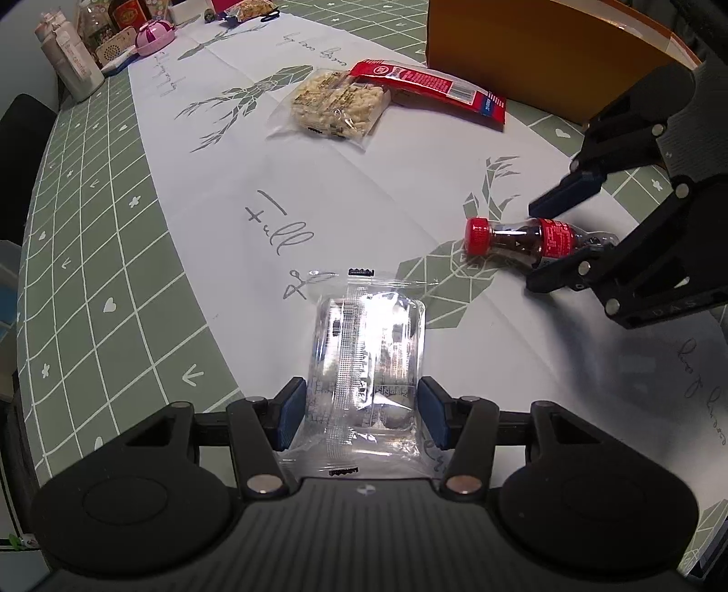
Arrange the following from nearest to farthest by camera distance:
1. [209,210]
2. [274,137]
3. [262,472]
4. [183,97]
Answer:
[262,472] → [209,210] → [274,137] → [183,97]

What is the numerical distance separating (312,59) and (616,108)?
32.6 cm

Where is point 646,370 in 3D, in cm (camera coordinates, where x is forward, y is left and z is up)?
(15.3, -17.5, -4.1)

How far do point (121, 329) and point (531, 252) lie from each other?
271 millimetres

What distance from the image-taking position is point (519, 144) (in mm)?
231

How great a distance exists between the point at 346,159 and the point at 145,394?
214 millimetres

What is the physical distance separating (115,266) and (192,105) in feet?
0.697

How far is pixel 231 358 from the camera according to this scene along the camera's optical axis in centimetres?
18.2

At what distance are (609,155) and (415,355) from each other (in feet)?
0.479

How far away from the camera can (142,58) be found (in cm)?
44.5

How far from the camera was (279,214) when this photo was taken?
21.9 cm

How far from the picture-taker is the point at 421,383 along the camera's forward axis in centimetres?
13.7

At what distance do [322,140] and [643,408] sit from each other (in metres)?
0.297

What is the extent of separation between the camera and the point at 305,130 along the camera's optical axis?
0.832 feet

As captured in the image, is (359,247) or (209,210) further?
(209,210)

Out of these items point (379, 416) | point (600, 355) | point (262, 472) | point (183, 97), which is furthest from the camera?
point (183, 97)

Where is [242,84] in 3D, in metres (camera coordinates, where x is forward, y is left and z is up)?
(0.305, 0.137, 0.246)

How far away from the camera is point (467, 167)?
223 mm

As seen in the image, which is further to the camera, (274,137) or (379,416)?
(274,137)

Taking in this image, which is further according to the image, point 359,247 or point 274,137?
point 274,137

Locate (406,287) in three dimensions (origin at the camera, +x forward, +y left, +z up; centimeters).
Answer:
(18.8, -2.3, 0.9)

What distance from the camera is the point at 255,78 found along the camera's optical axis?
0.308 m

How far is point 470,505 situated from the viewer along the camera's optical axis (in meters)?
0.052
